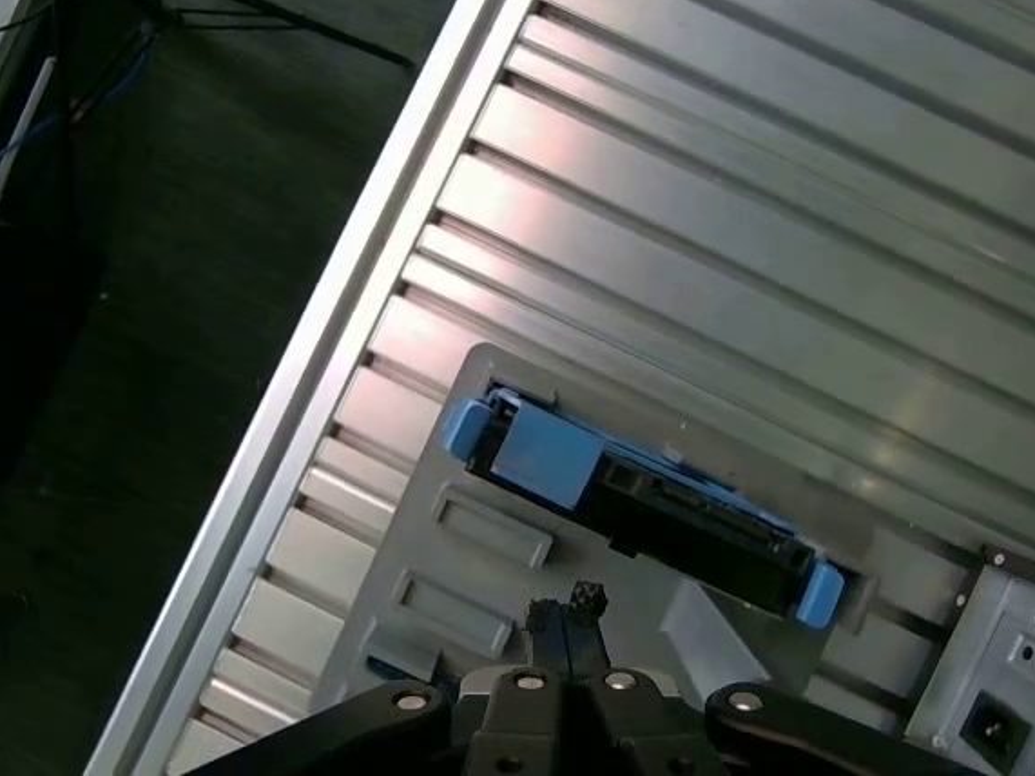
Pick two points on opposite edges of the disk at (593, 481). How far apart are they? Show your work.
Real span ≈ 11.5 cm
Endpoints: (454, 416), (842, 599)
Span in the image = √((842 − 454)² + (599 − 416)²) = 429 px
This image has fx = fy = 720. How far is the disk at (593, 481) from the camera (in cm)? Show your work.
Distance from the camera = focal length × real span / span in the image = 720 × 11.5 / 429 = 19.3 cm
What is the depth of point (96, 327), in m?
1.199
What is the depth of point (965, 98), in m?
0.354
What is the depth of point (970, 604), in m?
0.341
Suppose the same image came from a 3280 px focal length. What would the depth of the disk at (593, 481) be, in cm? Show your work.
Distance from the camera = focal length × real span / span in the image = 3280 × 11.5 / 429 = 87.9 cm
